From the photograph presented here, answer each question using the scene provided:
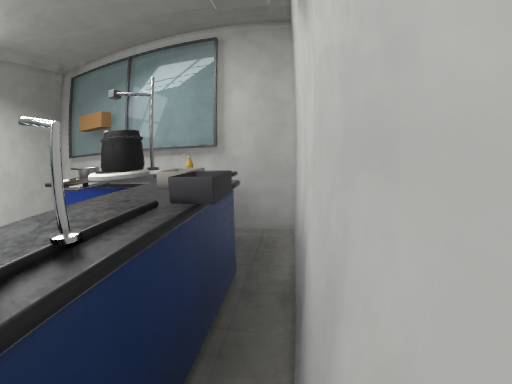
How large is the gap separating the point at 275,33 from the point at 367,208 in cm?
370.5

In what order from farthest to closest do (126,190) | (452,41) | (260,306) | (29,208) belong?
1. (29,208)
2. (260,306)
3. (126,190)
4. (452,41)

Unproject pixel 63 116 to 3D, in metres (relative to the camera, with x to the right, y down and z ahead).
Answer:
(-4.214, -1.653, 3.814)

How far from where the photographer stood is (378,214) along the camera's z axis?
0.567 ft

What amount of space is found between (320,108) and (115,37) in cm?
411.8

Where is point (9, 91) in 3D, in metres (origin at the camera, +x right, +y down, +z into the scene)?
(-4.511, -1.839, 2.354)

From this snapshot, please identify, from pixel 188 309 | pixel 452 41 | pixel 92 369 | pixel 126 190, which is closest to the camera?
pixel 452 41

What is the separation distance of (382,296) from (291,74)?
3.472 meters

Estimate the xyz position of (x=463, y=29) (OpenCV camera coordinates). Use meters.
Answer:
(0.082, -0.064, 0.052)

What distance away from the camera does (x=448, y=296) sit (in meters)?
0.072

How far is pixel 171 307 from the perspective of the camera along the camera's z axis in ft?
2.905

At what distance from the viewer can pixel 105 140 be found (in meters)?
2.243

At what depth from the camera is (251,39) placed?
10.121ft

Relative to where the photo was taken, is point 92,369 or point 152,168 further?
point 152,168

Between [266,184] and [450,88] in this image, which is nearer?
[450,88]

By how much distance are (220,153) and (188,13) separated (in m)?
2.171

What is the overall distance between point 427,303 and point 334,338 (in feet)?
0.813

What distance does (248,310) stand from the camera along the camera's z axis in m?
1.628

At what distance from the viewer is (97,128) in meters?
3.421

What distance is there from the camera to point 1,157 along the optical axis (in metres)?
2.428

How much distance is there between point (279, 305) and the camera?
5.522 ft

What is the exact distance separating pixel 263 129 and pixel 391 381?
3362 millimetres

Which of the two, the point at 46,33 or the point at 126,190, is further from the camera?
the point at 46,33
